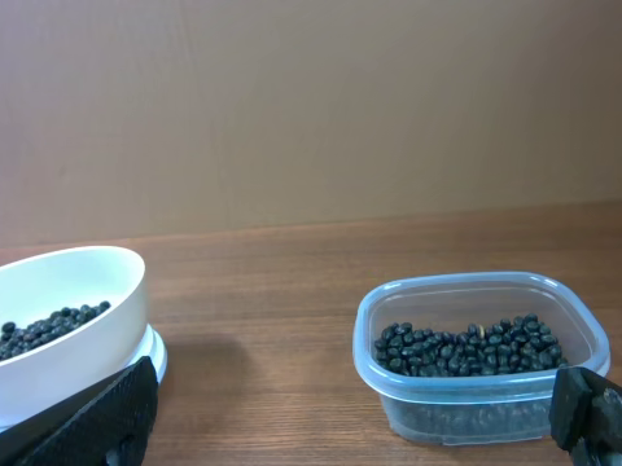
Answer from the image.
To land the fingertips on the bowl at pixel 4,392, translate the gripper 217 mm left, 122 mm down and 116 mm forward.
